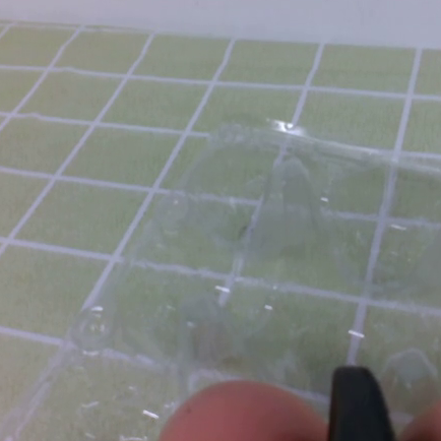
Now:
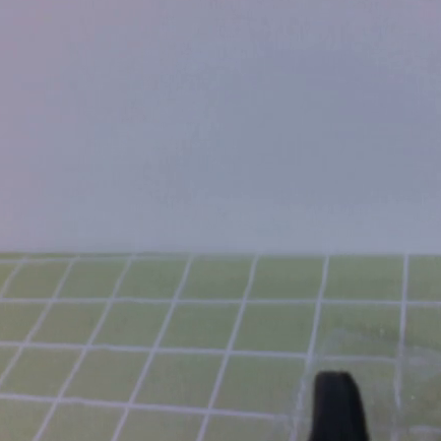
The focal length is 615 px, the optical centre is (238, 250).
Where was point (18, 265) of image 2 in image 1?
out of view
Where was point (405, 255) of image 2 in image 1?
[418, 48]
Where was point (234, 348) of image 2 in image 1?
[195, 131]
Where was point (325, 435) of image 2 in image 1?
on the gripper
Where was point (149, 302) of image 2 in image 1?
[96, 76]
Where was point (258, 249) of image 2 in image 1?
[238, 28]
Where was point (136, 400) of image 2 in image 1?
[68, 177]
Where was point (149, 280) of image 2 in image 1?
[99, 53]
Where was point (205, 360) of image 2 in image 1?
[158, 142]
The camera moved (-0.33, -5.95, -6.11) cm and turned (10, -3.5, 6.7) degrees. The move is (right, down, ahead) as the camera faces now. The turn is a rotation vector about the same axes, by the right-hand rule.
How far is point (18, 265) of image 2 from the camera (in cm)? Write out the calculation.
Match in image 1: out of view, so can't triangulate
Estimated depth ~ 47.0 cm
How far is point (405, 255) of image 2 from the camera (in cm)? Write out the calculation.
Match in image 1: (418, 48)
Lens distortion: small
With the camera's turn undone = (418, 48) rotated by (-10, 3.5, -6.7) degrees = (432, 138)
Parallax in y = 138 - 255 = -117 px
Pixels from centre = 138 - 250 = -112 px
Depth = (focal length * move down - pixels from centre * move ahead) / parallax = (615 * (-5.95) - (-112) * (-6.11)) / (-117) = (-3659.25 - 684.32) / (-117) = -4343.57 / (-117) = 37.1 cm
